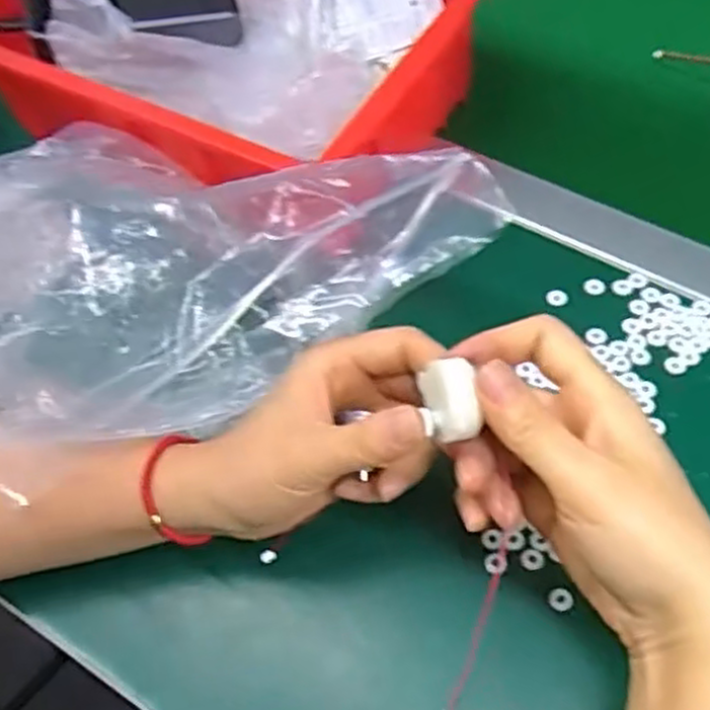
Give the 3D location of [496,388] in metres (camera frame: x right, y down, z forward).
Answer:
(0.053, 0.013, 0.277)

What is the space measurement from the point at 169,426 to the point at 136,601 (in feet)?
0.342

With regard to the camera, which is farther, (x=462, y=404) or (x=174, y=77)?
(x=174, y=77)

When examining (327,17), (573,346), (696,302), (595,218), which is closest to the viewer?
(573,346)

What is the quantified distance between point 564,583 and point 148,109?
0.349 m

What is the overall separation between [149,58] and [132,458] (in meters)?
0.240

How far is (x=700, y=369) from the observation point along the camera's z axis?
1.370 ft

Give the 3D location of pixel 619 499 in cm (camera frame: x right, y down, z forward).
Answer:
(9.1, 5.0, 25.2)

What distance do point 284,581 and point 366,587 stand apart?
1.70 inches

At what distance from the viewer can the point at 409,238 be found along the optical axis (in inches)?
13.60

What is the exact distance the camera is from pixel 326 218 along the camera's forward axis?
344 mm

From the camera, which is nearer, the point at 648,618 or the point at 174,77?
the point at 648,618

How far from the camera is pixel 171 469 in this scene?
0.357 metres

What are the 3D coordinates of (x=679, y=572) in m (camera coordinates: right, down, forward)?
(0.111, 0.074, 0.247)

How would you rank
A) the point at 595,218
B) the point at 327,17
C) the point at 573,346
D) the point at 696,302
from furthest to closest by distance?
the point at 327,17
the point at 595,218
the point at 696,302
the point at 573,346

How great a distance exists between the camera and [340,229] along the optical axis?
338 millimetres

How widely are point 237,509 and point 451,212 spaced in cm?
16.2

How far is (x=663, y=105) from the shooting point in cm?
53.7

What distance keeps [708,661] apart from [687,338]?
0.228 m

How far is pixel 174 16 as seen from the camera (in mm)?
518

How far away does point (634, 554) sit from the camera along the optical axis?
25.0 centimetres

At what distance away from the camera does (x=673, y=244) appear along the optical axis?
462 millimetres
